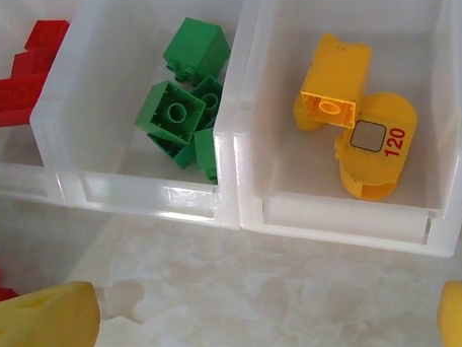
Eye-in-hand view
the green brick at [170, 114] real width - 37 mm.
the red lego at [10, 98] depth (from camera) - 297 mm.
